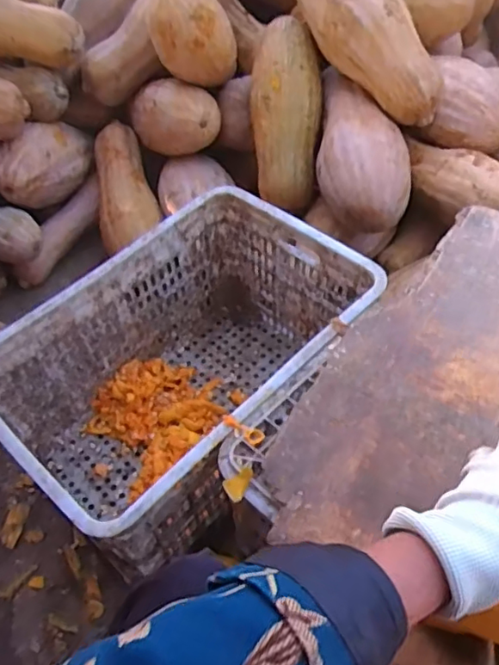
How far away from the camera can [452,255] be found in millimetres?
787

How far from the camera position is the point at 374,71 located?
96.9cm

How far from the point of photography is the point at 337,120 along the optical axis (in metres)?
1.017

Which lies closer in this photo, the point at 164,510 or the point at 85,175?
the point at 164,510

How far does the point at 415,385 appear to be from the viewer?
66.2 cm

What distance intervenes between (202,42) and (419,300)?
1.913ft

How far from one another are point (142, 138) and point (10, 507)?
0.738 m

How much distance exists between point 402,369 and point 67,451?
581mm

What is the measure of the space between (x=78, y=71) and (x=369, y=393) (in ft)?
2.839

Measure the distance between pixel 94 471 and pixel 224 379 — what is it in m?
0.275

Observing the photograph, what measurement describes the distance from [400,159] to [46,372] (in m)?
0.658

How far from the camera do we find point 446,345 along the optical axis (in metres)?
0.693

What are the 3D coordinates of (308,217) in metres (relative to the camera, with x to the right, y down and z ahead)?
(0.112, -0.220, 1.106)

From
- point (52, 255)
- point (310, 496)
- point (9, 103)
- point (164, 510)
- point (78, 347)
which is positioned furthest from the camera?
point (52, 255)

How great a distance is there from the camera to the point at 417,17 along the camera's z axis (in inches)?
40.38

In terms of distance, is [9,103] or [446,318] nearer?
[446,318]

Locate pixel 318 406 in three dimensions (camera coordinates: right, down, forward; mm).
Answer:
(78, 84, 649)

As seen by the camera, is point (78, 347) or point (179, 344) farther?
point (179, 344)

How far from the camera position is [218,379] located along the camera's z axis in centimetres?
103.0

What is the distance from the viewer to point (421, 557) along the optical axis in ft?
0.993

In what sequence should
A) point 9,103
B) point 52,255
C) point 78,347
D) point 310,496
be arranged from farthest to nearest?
point 52,255 > point 9,103 > point 78,347 > point 310,496

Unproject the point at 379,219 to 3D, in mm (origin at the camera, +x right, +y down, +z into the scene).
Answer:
(215, -186, 959)

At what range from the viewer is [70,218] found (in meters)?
1.206
